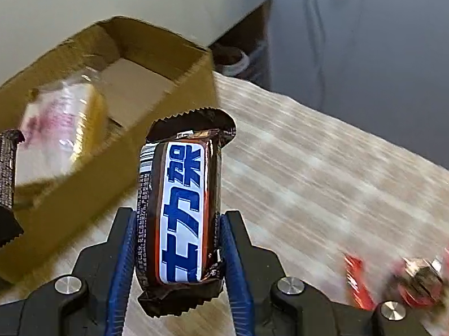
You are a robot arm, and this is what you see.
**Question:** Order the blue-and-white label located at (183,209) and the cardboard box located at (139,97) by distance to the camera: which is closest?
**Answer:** the blue-and-white label

